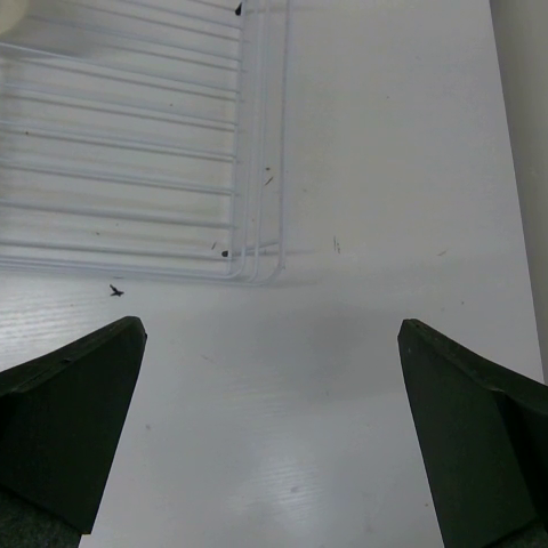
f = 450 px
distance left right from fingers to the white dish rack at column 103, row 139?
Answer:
left by 15.0 centimeters
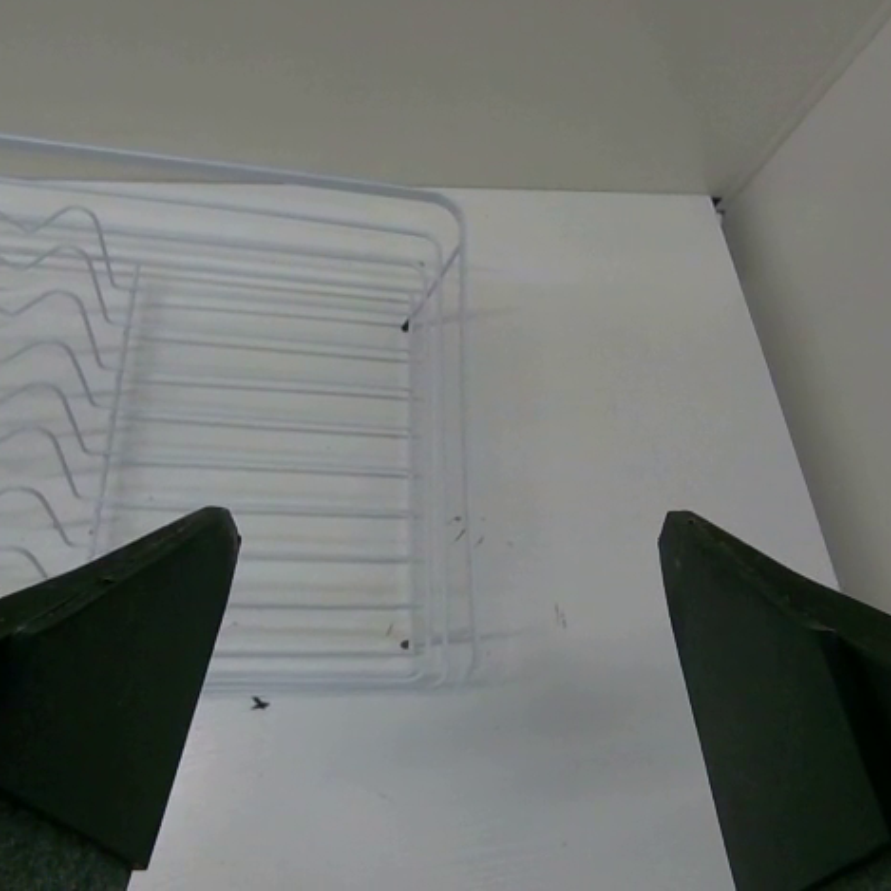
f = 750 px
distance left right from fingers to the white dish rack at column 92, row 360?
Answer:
left by 25.4 centimeters
